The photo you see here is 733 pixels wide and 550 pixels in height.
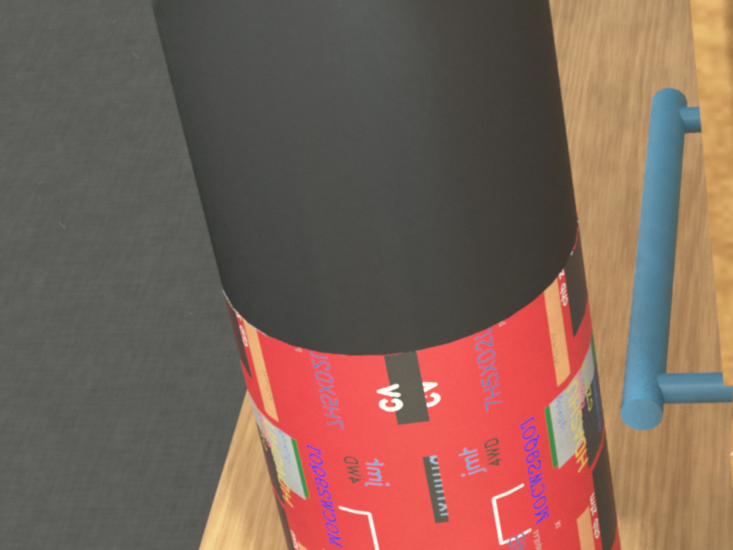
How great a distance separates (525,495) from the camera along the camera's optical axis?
1.806 feet

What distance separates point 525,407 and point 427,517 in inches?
1.44

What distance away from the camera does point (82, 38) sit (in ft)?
8.753

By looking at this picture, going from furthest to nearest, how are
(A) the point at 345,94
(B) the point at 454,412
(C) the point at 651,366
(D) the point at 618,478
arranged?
(D) the point at 618,478 → (C) the point at 651,366 → (B) the point at 454,412 → (A) the point at 345,94

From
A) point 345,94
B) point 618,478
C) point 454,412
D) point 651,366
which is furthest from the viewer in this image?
point 618,478

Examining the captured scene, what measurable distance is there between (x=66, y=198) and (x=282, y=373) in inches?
74.57

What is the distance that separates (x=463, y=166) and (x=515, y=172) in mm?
16

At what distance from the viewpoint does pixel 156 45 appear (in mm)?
2627

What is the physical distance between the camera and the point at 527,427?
54.0cm

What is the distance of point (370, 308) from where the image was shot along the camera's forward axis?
50.8cm

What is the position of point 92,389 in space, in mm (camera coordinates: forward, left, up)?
(2135, 257, -107)

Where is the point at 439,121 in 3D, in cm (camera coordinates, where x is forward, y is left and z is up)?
(48.2, -1.6, 3.3)

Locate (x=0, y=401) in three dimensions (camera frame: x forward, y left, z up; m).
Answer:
(2.143, 0.346, -0.119)

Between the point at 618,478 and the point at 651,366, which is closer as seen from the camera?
the point at 651,366

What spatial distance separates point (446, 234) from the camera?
19.64 inches

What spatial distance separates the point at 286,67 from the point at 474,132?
45 millimetres

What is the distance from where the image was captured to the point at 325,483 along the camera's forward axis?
0.549 metres

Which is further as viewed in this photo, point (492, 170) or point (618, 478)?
point (618, 478)

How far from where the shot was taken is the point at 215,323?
2.186 meters

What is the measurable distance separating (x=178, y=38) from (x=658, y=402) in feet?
0.561

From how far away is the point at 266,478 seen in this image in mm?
725

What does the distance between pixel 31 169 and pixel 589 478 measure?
6.373 feet
